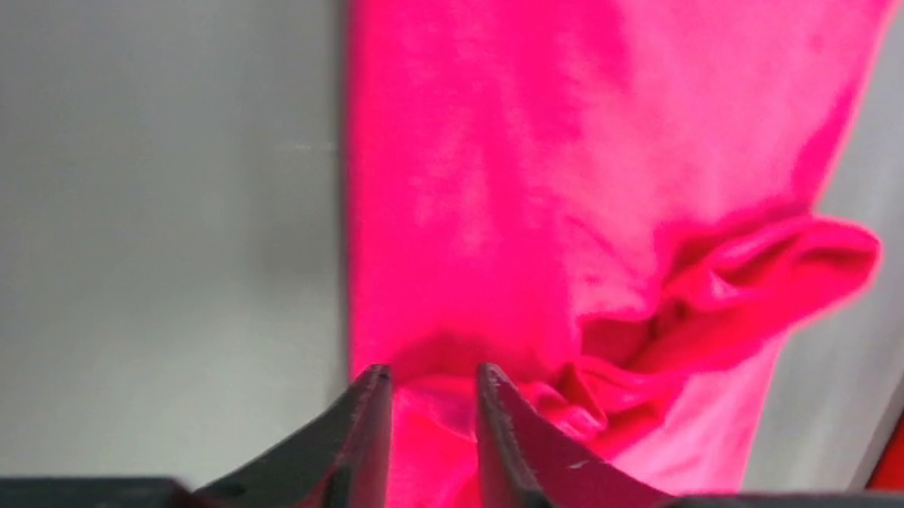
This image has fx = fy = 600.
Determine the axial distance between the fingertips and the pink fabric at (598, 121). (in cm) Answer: 8.6 cm.
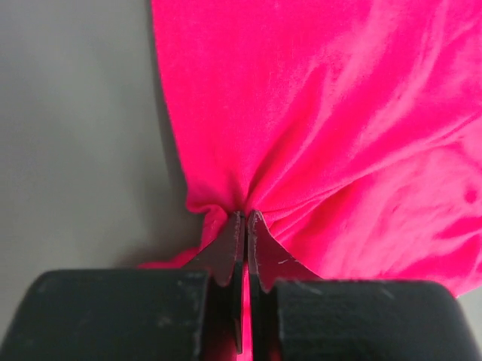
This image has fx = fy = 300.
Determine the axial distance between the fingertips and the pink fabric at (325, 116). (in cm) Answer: 3.9 cm.
